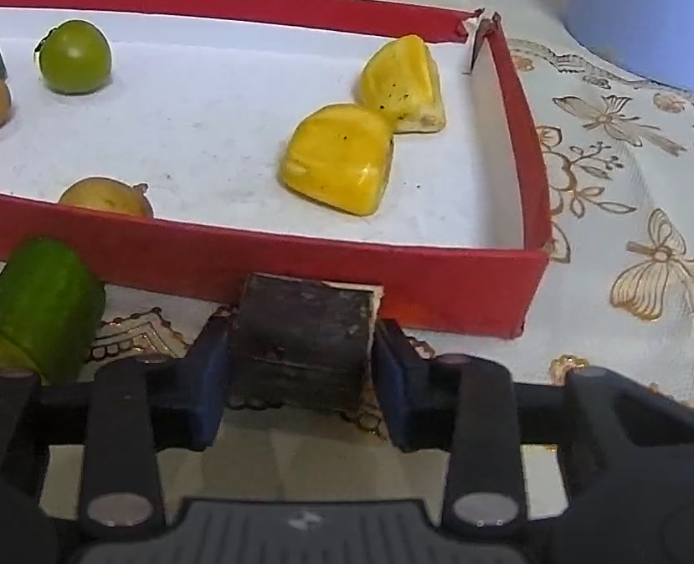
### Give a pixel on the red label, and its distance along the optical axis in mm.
no red label visible

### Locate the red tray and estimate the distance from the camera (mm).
column 187, row 256, 173 mm

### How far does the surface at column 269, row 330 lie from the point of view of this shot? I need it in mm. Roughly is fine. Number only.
150

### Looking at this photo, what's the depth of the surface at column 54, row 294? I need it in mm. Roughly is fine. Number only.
150

